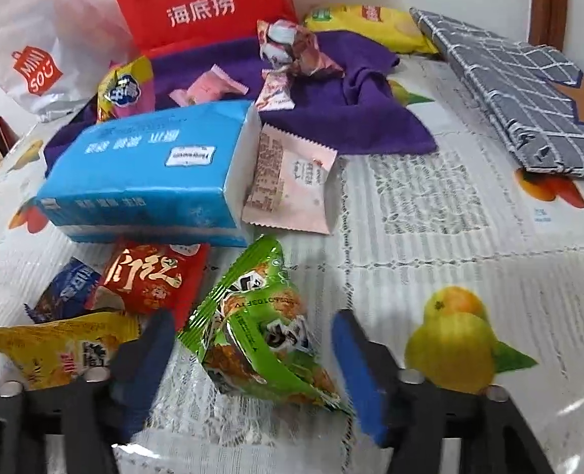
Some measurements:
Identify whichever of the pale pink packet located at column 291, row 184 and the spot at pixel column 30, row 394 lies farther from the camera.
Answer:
Between the spot at pixel column 30, row 394 and the pale pink packet located at column 291, row 184, the one that lies farther from the camera is the pale pink packet located at column 291, row 184.
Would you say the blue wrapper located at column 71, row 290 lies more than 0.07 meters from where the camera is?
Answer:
Yes
